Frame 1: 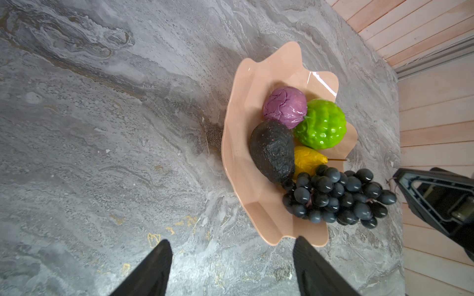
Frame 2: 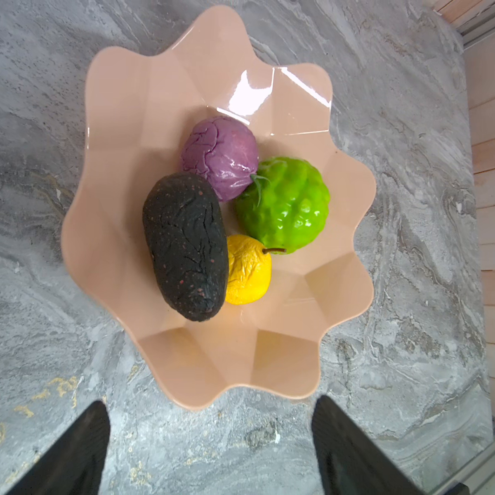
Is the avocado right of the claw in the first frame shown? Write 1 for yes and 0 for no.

1

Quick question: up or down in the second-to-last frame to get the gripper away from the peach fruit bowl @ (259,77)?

down

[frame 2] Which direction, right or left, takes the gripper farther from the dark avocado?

right

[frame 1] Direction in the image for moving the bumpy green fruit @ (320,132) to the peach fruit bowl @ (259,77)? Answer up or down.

up

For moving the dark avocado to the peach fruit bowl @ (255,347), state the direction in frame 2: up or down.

down

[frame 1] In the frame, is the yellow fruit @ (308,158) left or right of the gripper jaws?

right

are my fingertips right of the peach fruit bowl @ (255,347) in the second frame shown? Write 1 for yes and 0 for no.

0

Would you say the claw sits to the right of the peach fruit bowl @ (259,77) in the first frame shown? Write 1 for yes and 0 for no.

0

